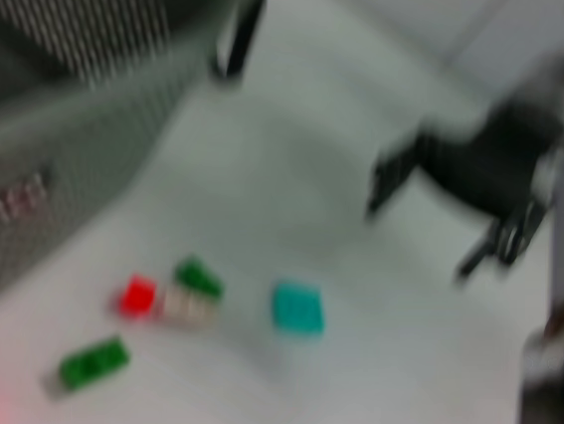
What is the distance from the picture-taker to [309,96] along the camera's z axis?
633 mm

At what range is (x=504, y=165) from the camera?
39.9 cm

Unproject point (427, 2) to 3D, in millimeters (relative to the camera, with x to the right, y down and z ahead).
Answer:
(199, -288, 843)

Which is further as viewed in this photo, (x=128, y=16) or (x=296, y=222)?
(x=296, y=222)

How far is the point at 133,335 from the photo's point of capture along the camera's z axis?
0.340 m

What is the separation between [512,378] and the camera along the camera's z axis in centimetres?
48.5

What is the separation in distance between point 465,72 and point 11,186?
777 mm

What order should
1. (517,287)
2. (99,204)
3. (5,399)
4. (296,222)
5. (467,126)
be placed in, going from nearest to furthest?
(5,399) < (99,204) < (296,222) < (517,287) < (467,126)

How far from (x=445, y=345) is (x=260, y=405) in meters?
0.182

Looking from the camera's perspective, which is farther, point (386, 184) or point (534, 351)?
point (534, 351)

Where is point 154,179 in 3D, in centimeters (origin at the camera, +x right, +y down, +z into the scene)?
(-9.1, -2.3, 43.2)

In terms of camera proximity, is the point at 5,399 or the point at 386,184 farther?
the point at 386,184

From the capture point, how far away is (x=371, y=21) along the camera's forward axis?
34.43 inches

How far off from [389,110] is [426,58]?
0.225m

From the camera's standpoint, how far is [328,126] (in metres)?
0.610

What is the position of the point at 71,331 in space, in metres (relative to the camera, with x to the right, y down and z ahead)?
(-0.113, 0.064, 0.323)

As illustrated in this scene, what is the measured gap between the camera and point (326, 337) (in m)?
0.413

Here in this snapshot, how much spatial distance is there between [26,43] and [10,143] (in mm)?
276

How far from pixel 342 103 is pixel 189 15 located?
1.060ft

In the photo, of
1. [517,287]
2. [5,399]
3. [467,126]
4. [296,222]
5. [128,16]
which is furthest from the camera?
[467,126]

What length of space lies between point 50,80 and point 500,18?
0.626 meters

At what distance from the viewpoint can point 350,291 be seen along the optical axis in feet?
1.503

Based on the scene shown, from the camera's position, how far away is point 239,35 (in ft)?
1.609
